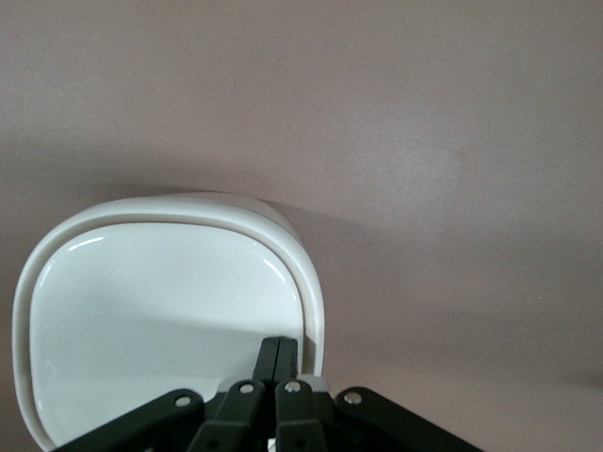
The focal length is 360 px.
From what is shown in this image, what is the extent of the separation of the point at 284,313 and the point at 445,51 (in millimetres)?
228

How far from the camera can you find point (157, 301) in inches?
5.89

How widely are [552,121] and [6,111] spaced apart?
402 mm

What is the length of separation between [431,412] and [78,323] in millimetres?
293

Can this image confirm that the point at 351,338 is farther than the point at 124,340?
Yes

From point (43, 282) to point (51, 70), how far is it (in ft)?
0.600

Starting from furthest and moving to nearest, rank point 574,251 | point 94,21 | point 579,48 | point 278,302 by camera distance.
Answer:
1. point 574,251
2. point 579,48
3. point 94,21
4. point 278,302

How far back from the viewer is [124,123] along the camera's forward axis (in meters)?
0.260

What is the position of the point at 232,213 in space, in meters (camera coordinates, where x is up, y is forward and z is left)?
(0.005, 0.147, 0.030)

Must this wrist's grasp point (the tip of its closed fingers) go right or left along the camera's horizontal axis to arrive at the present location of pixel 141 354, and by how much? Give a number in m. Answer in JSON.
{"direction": "left", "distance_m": 0.061}

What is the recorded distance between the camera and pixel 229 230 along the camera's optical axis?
0.145 metres

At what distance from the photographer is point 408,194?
0.923 ft

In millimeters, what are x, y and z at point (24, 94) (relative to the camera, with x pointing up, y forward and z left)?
(93, 252, 198)

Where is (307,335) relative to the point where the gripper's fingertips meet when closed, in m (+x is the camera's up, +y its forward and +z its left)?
(0.007, 0.000, -0.011)

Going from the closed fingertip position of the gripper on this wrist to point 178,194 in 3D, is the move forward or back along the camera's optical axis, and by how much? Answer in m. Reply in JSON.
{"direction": "forward", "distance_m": 0.116}

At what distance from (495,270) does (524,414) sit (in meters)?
0.142

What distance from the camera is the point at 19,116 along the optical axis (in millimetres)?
255

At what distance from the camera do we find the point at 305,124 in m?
0.267

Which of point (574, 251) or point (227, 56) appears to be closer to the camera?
point (227, 56)

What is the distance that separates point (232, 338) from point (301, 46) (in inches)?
8.11

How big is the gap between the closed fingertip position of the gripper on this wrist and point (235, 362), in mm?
21

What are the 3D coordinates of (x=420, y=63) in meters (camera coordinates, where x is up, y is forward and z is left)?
(0.119, 0.264, -0.084)

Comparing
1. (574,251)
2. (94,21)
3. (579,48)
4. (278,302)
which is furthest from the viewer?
(574,251)

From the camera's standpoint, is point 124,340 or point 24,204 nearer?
point 124,340

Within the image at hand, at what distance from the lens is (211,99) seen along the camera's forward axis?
0.854 feet

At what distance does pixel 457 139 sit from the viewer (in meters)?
0.276

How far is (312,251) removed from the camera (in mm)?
285
